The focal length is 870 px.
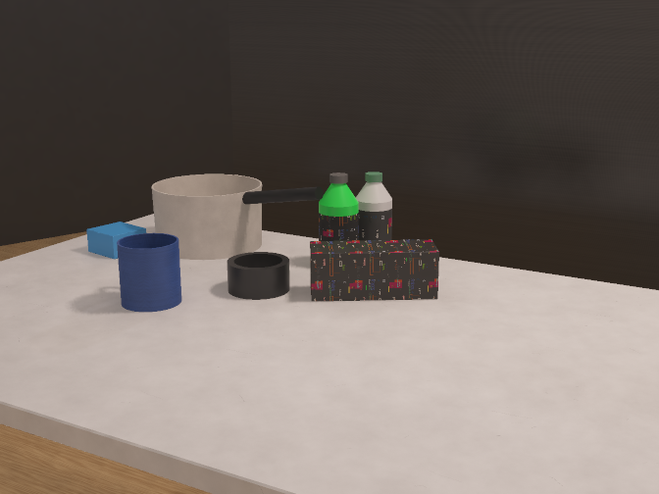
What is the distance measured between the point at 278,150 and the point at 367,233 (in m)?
0.591

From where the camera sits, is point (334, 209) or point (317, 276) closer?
point (317, 276)

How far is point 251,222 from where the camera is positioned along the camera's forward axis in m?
1.572

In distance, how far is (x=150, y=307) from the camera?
1288 mm

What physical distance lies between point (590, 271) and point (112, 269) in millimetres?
927

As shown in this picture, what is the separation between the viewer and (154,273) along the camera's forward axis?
4.187ft

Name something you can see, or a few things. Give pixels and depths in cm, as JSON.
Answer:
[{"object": "mug", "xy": [149, 271], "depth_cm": 127.3}, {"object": "bottle", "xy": [375, 210], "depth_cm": 151.0}, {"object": "pot", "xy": [219, 215], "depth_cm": 152.5}]

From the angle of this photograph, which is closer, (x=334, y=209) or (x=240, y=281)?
(x=240, y=281)

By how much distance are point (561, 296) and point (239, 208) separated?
1.873 ft

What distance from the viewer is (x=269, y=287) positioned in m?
1.339

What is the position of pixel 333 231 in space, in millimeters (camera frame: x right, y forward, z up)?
(7, 1462, 25)

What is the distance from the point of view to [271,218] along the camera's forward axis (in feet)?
6.907

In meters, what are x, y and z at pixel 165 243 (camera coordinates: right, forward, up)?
(-0.252, 1.347, 0.005)

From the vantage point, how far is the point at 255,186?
65.18 inches

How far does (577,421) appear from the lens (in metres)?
0.951

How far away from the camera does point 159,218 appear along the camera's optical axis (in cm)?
156.4

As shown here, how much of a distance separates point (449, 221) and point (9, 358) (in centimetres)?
101.9
